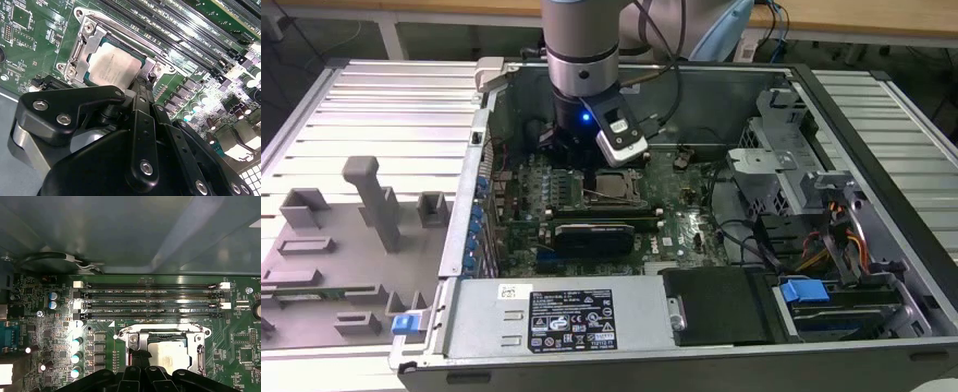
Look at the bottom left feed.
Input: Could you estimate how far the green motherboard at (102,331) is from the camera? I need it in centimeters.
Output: About 16.8 centimeters from the camera.
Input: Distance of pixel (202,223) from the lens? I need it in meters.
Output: The camera is 0.075 meters from pixel (202,223).
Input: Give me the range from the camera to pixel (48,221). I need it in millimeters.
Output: I'd say 78 millimeters.
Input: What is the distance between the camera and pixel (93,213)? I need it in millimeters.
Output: It's 73 millimeters away.
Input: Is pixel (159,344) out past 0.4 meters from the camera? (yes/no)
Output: No
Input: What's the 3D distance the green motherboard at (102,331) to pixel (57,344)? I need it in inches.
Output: About 1.8 inches.
